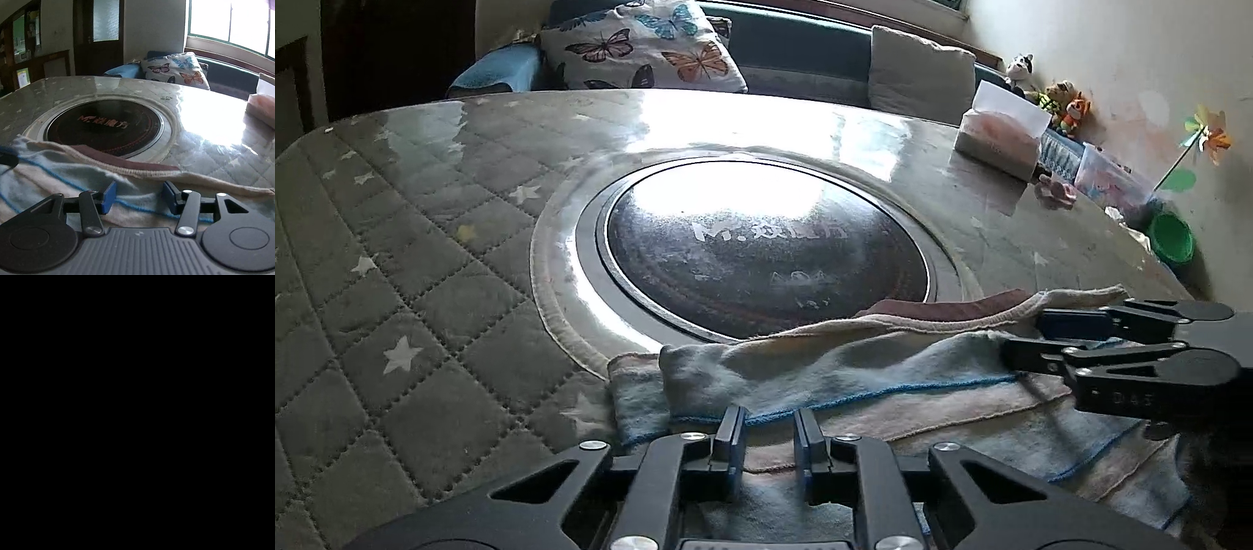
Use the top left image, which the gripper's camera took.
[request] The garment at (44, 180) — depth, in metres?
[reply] 0.155 m
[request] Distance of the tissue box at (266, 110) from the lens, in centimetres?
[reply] 32.0 cm
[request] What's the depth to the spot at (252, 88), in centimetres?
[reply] 141.1 cm
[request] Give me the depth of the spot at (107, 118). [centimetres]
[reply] 32.1 cm
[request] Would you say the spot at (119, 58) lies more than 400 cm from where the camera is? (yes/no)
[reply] no
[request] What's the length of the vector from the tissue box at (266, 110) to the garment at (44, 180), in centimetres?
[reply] 50.7 cm
